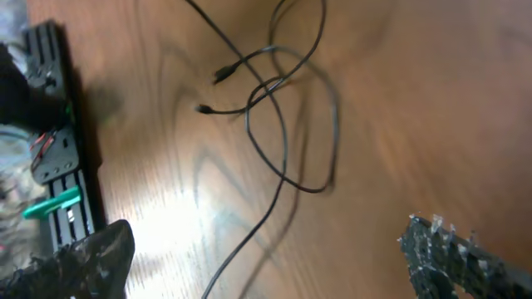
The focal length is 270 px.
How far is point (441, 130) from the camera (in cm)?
34.8
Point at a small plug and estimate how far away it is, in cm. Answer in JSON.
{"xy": [228, 70], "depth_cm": 41.8}
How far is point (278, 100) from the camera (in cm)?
39.2
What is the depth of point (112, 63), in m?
0.46
